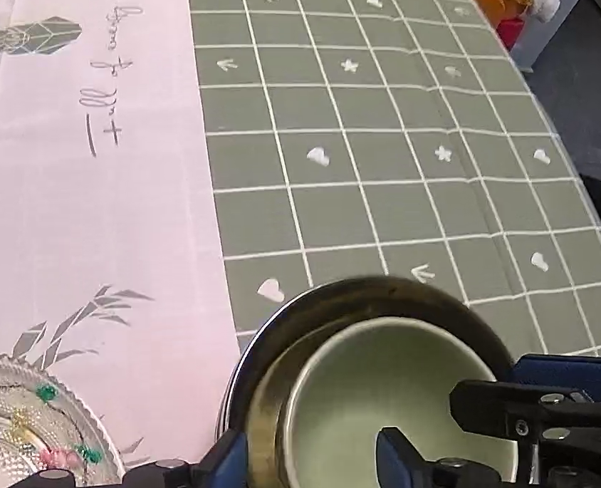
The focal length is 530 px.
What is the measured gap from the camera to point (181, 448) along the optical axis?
25.5 centimetres

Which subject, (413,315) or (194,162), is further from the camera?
(194,162)

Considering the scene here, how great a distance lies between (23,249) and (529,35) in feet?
5.447

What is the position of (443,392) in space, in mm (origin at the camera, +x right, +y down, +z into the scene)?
(57, 58, 201)

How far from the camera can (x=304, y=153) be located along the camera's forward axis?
36.8 centimetres

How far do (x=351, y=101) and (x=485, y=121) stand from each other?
12.1cm

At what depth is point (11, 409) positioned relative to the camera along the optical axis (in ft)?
0.746

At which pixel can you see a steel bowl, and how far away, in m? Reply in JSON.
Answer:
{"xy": [381, 303], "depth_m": 0.208}

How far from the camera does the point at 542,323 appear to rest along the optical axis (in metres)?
0.340

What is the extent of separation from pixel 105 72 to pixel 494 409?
1.151 feet

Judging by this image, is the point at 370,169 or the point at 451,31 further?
the point at 451,31

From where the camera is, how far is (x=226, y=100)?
0.379 m

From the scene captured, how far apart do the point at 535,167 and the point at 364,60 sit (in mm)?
170

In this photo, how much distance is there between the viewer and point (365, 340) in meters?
0.195

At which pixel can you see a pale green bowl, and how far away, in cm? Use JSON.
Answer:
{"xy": [367, 409], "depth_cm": 19.6}

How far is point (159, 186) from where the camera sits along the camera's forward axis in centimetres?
33.1

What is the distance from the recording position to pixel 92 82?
36.4cm

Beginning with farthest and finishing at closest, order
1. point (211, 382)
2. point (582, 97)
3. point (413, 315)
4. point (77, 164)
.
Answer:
point (582, 97), point (77, 164), point (211, 382), point (413, 315)

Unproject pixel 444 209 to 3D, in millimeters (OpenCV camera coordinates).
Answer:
(102, -26, 370)
